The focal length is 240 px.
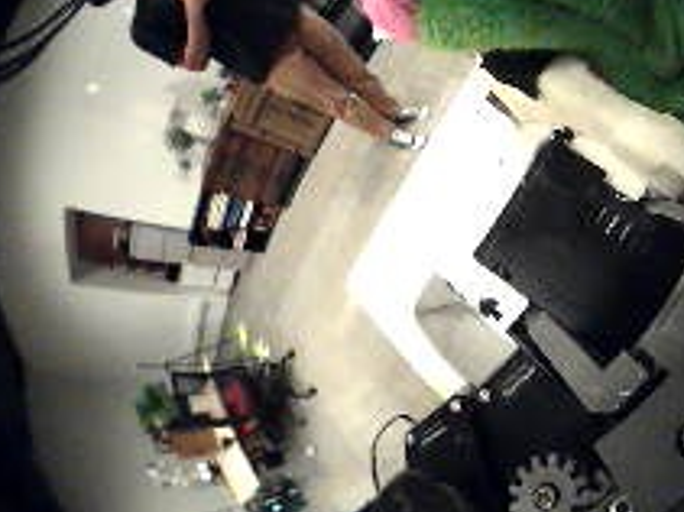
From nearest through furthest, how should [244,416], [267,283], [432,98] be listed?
[432,98] < [244,416] < [267,283]

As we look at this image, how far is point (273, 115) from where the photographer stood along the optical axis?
1767mm

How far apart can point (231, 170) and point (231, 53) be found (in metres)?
1.428

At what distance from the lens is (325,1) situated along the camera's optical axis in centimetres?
138.2

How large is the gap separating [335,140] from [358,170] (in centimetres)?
46.7

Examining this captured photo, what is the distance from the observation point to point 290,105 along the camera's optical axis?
178.5cm

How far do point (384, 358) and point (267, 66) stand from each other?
5.186 ft

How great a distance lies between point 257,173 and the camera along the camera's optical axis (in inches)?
83.16

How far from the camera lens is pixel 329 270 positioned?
1.883 m

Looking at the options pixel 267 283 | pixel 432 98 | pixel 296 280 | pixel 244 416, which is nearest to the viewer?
pixel 432 98

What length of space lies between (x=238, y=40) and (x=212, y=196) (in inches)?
69.99

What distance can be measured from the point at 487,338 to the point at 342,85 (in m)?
1.175

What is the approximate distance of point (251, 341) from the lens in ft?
9.508

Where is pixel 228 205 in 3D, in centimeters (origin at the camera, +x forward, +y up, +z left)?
(223.6, 44.3, 108.2)

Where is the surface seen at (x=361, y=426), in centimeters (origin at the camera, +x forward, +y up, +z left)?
(155.7, -119.4, -8.8)

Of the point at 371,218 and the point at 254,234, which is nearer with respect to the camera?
the point at 371,218

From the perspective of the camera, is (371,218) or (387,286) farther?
(371,218)

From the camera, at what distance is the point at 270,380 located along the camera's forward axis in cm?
233.1

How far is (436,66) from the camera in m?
1.237

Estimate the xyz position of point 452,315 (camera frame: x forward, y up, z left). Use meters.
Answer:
(0.320, -0.088, -0.150)

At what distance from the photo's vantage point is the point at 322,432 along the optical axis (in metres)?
1.870

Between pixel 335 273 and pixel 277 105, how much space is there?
1393 millimetres

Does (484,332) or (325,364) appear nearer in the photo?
(484,332)
